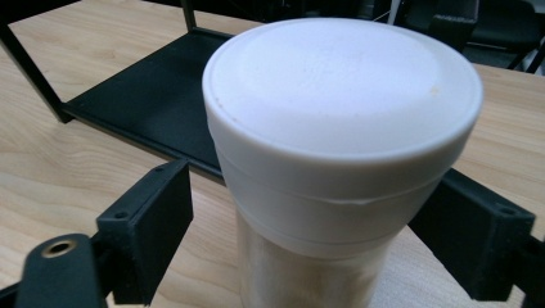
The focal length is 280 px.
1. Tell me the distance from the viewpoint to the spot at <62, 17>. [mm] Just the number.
428
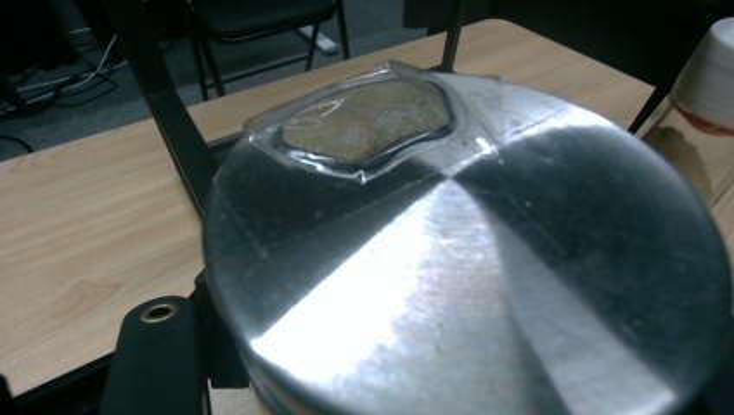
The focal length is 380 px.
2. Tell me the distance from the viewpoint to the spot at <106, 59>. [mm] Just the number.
1570
